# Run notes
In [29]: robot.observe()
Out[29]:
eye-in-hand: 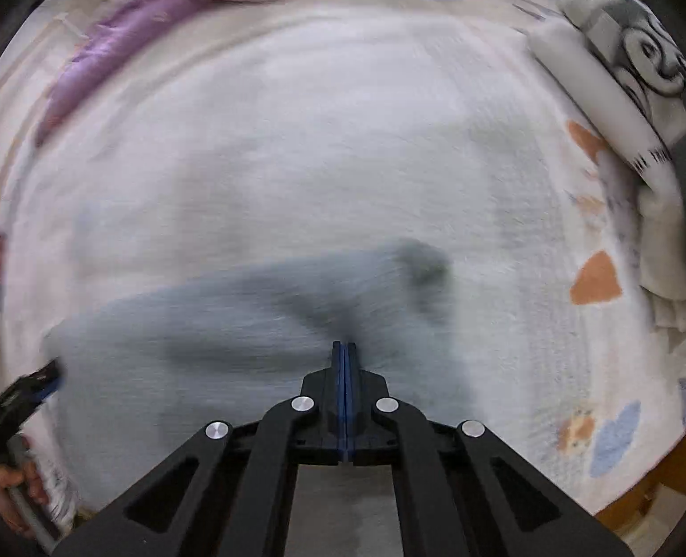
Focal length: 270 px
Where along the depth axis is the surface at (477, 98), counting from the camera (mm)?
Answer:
172 millimetres
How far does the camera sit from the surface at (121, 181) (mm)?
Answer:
214 millimetres
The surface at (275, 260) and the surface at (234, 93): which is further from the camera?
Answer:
the surface at (234, 93)
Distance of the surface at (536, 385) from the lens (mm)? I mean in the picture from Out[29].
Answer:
134 millimetres
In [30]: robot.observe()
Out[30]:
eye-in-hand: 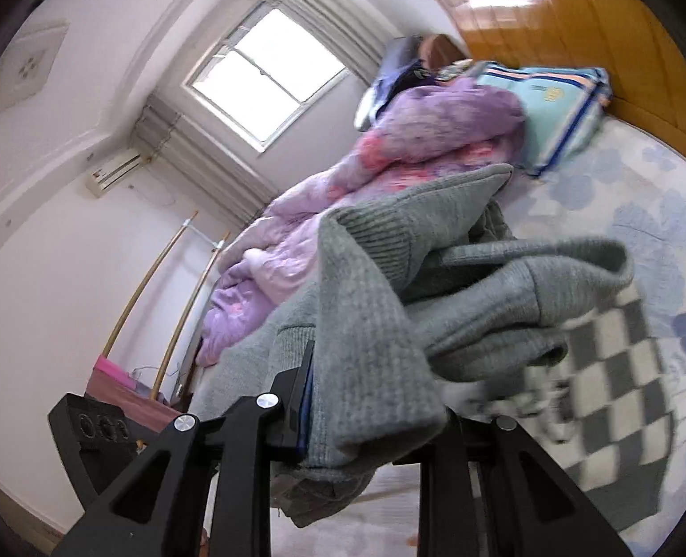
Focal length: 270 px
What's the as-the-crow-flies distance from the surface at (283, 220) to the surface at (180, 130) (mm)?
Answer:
2498 millimetres
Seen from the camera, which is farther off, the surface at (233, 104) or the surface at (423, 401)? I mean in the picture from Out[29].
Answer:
the surface at (233, 104)
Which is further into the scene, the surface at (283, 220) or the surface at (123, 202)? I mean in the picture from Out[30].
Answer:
the surface at (123, 202)
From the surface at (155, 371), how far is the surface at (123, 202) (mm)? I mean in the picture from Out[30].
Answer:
1910 millimetres
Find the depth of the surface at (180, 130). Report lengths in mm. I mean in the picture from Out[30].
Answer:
2534 millimetres
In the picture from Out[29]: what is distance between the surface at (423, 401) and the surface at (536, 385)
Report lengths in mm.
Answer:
79 millimetres
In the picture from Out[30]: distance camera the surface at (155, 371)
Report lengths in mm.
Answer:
1793 millimetres
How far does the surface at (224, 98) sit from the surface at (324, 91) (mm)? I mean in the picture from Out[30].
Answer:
1218 millimetres
